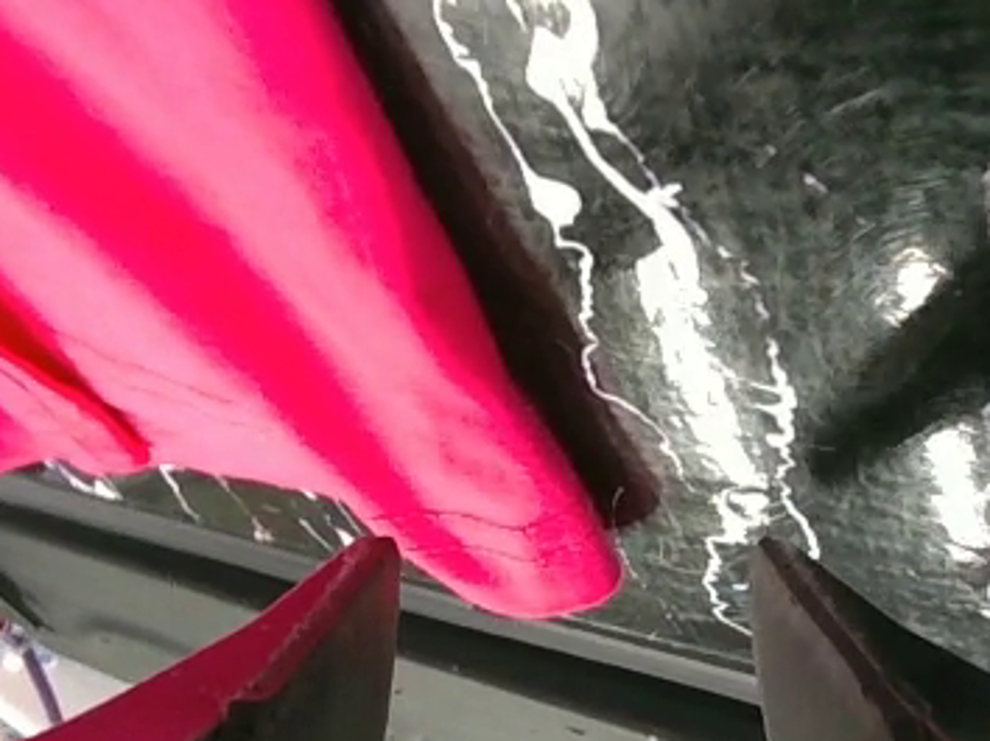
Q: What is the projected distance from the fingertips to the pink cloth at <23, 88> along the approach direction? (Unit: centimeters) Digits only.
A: 4.6
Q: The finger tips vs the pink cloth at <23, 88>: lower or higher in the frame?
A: lower
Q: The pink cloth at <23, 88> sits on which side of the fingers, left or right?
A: left
